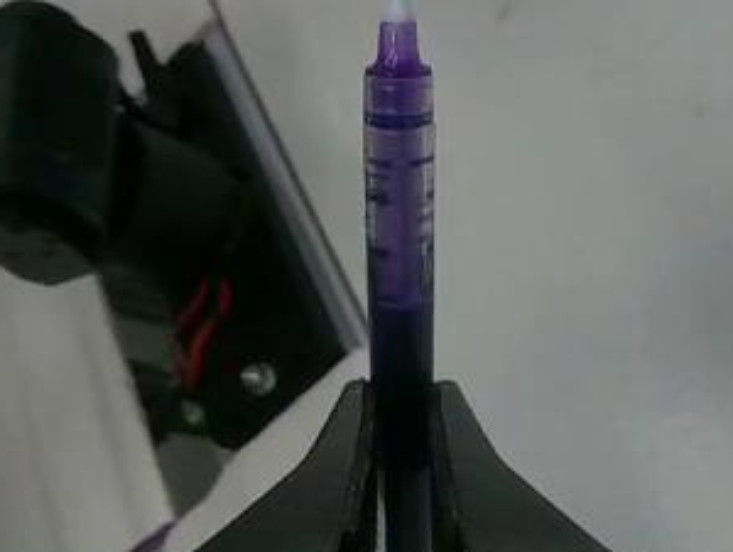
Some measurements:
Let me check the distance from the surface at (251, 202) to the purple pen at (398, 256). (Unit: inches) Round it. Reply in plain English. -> Straight-line distance, the surface at (251, 202) to the purple pen at (398, 256): 12 in.
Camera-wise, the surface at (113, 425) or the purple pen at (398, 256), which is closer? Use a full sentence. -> In the comparison between the surface at (113, 425) and the purple pen at (398, 256), the closer to the camera is the purple pen at (398, 256).
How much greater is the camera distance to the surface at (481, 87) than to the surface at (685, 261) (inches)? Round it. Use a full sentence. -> The additional distance from the camera to the surface at (481, 87), beyond the surface at (685, 261), is 3 in.
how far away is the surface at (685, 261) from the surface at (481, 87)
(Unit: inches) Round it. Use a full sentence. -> The vector from the surface at (481, 87) to the surface at (685, 261) has a length of 4 in.
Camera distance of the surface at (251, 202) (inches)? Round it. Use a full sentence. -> The camera depth at the surface at (251, 202) is 17 in.
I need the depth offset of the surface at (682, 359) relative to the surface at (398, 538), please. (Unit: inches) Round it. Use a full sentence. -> The surface at (682, 359) sits deeper in the scene than the surface at (398, 538), by 6 in.
